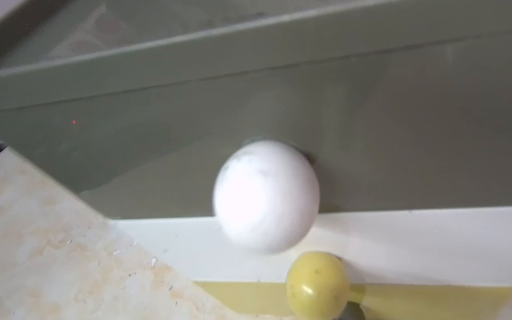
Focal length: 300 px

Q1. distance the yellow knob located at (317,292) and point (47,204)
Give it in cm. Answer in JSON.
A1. {"value_cm": 44.9}

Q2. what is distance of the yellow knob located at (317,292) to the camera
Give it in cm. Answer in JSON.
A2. {"value_cm": 12.1}

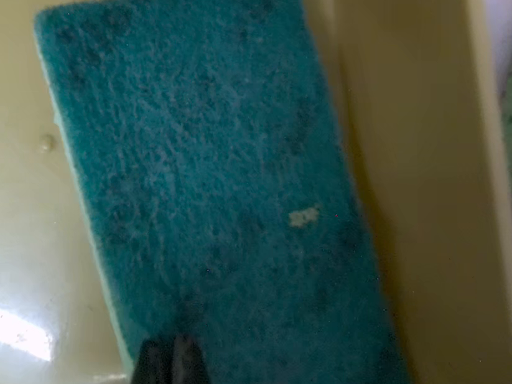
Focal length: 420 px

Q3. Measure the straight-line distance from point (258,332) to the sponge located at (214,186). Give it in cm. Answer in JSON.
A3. {"value_cm": 3.5}

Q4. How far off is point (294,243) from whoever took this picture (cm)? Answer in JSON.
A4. {"value_cm": 11.4}

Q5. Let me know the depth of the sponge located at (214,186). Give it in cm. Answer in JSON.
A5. {"value_cm": 10.5}

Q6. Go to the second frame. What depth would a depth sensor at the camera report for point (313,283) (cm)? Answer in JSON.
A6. {"value_cm": 11.7}

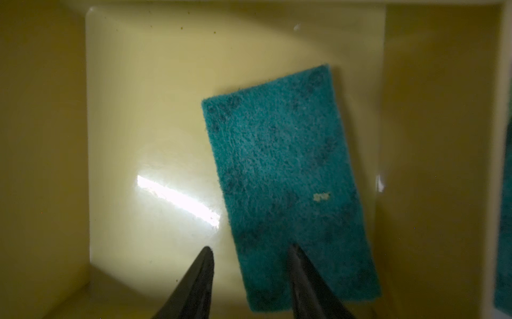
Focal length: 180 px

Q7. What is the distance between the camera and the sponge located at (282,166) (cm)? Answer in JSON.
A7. {"value_cm": 9.2}

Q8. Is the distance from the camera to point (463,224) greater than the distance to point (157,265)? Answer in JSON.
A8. {"value": false}

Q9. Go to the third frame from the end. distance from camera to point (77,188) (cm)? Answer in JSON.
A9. {"value_cm": 12.7}

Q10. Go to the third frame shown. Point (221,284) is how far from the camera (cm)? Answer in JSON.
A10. {"value_cm": 11.8}

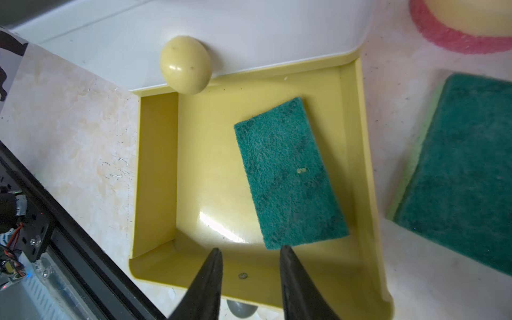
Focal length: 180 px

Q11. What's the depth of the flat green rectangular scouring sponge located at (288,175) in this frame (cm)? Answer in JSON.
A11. {"value_cm": 15.8}

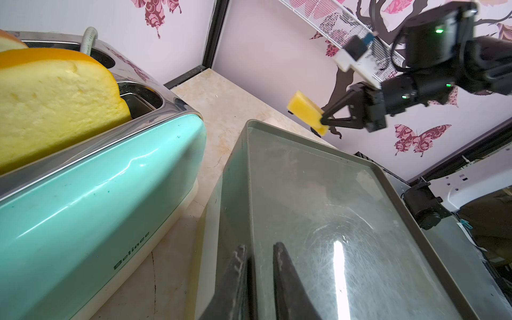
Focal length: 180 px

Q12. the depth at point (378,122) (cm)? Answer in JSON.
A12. {"value_cm": 31.0}

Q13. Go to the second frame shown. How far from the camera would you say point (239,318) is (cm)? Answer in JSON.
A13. {"value_cm": 10.9}

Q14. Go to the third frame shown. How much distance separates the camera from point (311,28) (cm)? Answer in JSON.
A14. {"value_cm": 11.0}

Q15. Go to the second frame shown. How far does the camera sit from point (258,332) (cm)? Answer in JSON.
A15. {"value_cm": 11.1}

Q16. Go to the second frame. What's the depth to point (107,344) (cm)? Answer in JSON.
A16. {"value_cm": 13.4}

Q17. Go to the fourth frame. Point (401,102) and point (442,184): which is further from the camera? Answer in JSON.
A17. {"value": "point (401,102)"}

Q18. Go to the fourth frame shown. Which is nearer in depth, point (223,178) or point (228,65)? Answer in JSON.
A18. {"value": "point (228,65)"}

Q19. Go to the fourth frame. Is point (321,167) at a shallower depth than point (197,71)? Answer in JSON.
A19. {"value": false}

